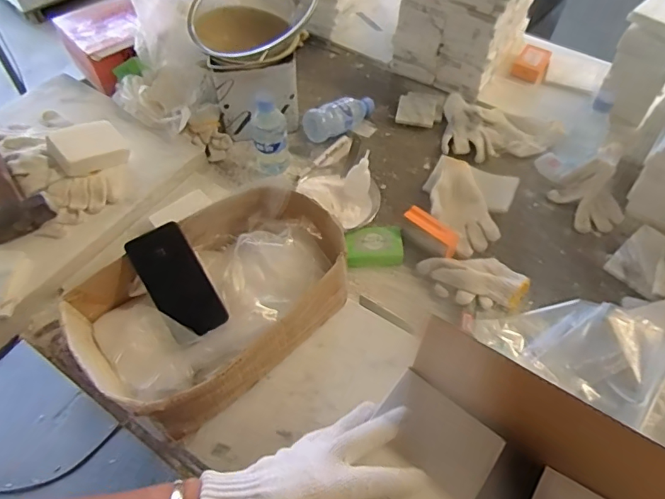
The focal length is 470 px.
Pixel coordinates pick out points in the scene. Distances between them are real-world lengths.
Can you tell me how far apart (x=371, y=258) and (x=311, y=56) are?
1.843ft

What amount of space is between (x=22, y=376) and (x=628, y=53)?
5.707ft

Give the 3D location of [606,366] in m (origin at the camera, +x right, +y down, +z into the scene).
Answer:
(0.378, 0.161, 0.652)

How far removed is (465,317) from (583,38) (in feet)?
6.152

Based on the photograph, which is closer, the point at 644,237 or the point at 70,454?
the point at 644,237

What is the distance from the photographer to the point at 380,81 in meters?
1.033

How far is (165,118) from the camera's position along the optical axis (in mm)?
851

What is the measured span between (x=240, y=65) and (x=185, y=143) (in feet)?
0.581

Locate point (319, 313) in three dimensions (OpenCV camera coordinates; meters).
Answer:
(-0.018, 0.091, 0.669)

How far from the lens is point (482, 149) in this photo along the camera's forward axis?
90.4cm

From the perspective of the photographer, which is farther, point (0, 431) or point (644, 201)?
point (0, 431)

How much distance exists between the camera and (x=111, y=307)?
2.180ft

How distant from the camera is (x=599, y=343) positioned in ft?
2.183

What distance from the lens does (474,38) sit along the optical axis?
890 millimetres

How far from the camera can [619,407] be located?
2.072 feet

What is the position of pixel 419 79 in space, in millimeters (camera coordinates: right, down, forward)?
(188, -366, 1019)

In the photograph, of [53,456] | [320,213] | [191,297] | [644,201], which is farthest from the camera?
[53,456]

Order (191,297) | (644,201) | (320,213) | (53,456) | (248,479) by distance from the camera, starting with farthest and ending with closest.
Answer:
(53,456) > (644,201) > (320,213) > (191,297) > (248,479)

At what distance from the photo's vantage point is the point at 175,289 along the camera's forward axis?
0.652m

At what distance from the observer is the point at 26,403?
138.6 centimetres

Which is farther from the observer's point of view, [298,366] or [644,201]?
[644,201]

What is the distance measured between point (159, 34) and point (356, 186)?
485mm

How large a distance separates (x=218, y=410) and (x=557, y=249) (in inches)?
23.29
